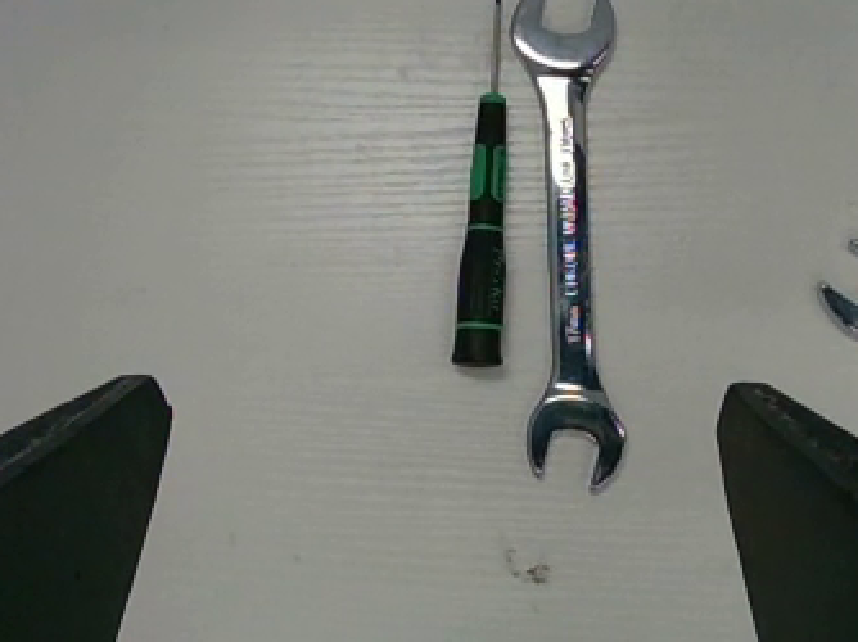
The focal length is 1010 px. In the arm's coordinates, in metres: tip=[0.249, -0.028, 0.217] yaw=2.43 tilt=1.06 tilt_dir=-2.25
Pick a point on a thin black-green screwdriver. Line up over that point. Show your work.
Thin black-green screwdriver: at (481, 232)
Going straight down, the gripper lands at: (500, 439)
Error right in the image ≈ -0.005 m
Error up in the image ≈ 0.071 m
Image right, in the arm's axes = (cos(yaw), sin(yaw)) = (cos(2.43), sin(2.43)) = (-0.757, 0.653)
Image up, in the arm's axes = (-sin(yaw), cos(yaw)) = (-0.653, -0.757)
Move = error right × image right + error up × image up = -0.005 × (-0.757, 0.653) + 0.071 × (-0.653, -0.757) = (-0.043, -0.057) m
Target = tip + move = (0.249, -0.028) + (-0.043, -0.057) = (0.206, -0.085) m
Distance to move = √((-0.043)² + (-0.057)²) = 0.071 m
Already lined up (within 0.02 m)? 0.071 ≥ 0.02, so no
